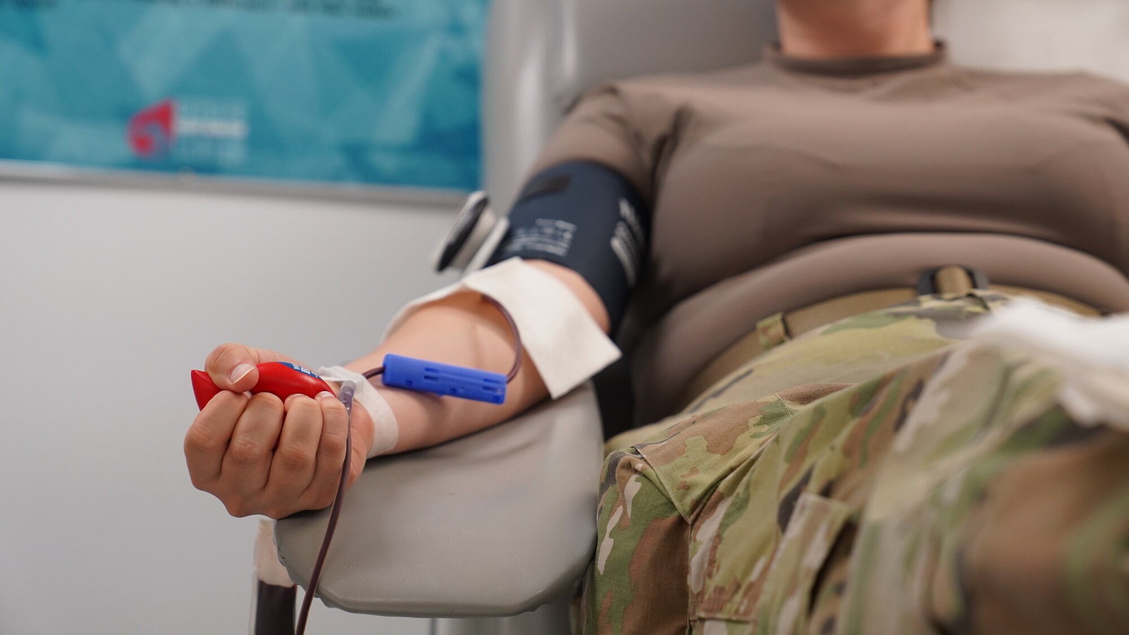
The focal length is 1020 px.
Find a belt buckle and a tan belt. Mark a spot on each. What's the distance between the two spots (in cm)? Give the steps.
Belt buckle: at (931, 279), depth ≈ 91.2 cm
Tan belt: at (844, 311), depth ≈ 93.0 cm
Offset in the image plane ≈ 7.8 cm
Depth offset = 93.0 - 91.2 = 1.8 cm
Distance = √(offset in the image plane² + depth offset²) = √(7.8² + 1.8²) = 8.0 cm
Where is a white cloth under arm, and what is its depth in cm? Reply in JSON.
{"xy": [537, 321], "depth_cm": 87.5}
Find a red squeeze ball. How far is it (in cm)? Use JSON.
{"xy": [266, 382], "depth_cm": 62.5}
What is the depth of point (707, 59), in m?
1.345
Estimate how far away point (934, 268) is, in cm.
92.8
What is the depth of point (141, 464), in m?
1.156
